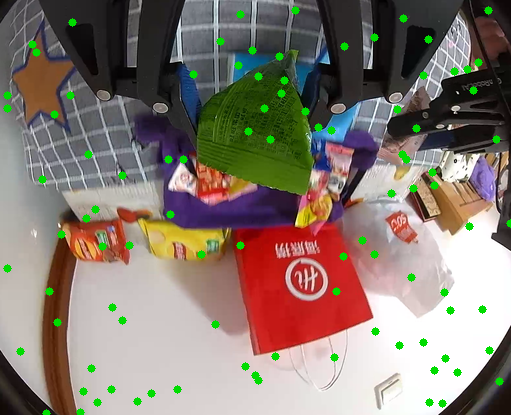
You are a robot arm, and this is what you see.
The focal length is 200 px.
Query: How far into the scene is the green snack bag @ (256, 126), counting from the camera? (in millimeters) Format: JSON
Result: {"value_mm": 80}
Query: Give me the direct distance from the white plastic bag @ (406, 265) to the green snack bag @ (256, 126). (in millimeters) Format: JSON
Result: {"value_mm": 427}
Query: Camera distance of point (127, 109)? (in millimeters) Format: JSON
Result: {"value_mm": 202}
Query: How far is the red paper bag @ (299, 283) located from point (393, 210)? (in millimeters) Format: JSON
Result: {"value_mm": 312}
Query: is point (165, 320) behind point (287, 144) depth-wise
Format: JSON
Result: {"value": true}
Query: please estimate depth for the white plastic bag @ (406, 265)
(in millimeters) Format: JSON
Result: {"value_mm": 320}
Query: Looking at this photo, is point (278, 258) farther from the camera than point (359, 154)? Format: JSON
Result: {"value": true}
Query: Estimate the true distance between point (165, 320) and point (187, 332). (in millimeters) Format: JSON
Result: {"value_mm": 57}
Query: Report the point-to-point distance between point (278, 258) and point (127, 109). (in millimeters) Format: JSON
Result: {"value_mm": 345}
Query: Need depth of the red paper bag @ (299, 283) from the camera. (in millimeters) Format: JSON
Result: {"value_mm": 337}
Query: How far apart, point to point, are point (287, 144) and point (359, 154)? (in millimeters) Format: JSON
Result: {"value_mm": 300}
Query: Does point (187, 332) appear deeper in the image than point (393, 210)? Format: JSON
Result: {"value": false}
